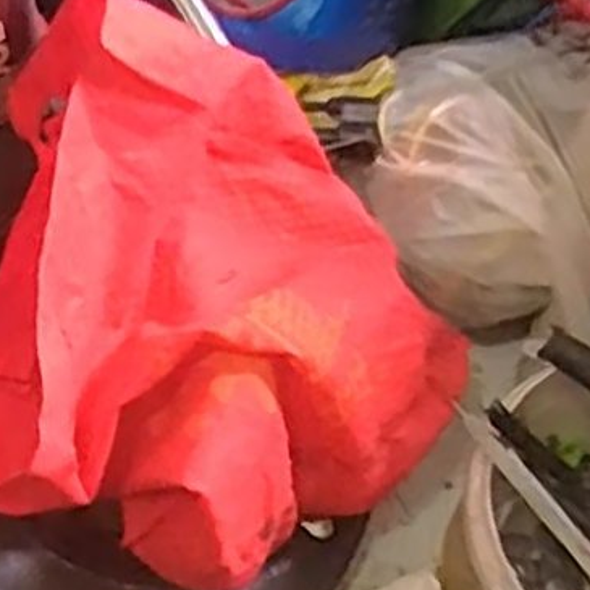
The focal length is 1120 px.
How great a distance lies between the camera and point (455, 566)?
0.794 m

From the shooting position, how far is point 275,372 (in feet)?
2.114

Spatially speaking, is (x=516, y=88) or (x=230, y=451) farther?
(x=516, y=88)

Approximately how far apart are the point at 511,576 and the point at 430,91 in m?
0.378

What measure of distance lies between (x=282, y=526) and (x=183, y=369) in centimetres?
11.3

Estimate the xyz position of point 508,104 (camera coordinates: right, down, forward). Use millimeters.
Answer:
(158, -141, 886)

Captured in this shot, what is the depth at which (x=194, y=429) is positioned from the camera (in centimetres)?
59.3

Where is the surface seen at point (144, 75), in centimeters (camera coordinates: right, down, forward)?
(-8.8, -12.6, 65.7)

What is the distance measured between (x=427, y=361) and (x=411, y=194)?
0.506 feet

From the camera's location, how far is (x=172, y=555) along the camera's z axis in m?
0.613

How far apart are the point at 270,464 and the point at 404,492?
28.2 cm

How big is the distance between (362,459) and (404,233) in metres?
0.211

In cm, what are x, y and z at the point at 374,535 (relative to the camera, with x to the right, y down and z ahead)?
(6.0, 18.4, 84.6)

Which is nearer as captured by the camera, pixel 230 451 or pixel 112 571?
pixel 230 451

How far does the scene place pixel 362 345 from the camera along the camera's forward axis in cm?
64.6

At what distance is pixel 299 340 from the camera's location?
623mm

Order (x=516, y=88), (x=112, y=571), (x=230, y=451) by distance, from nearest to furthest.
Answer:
(x=230, y=451), (x=112, y=571), (x=516, y=88)

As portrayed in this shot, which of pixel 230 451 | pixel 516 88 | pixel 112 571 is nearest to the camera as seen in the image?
pixel 230 451

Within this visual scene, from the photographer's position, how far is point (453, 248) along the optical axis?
825mm

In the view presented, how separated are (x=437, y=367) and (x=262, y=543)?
17.3 centimetres

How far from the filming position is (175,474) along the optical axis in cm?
58.2

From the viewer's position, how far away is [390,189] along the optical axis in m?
0.837
